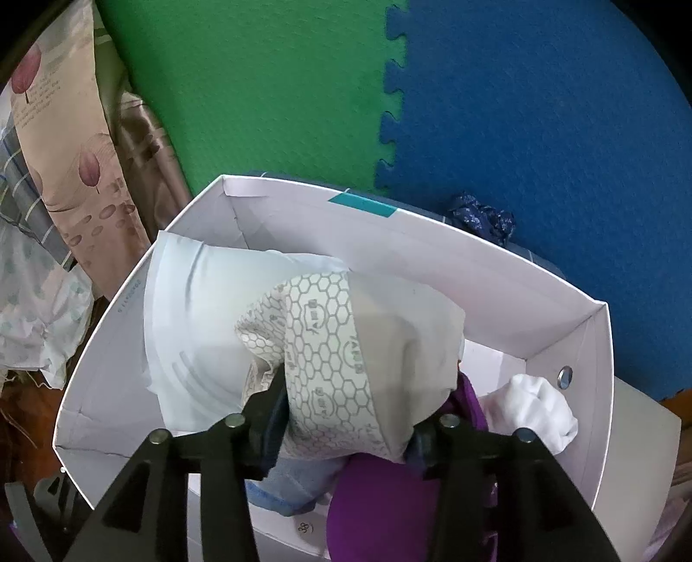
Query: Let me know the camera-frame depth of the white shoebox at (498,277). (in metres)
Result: 0.142 m
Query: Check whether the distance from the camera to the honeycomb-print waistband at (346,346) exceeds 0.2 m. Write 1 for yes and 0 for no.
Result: 0
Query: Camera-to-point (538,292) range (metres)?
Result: 0.134 m
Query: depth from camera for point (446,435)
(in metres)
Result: 0.070 m
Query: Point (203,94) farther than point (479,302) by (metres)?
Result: 0.161 m
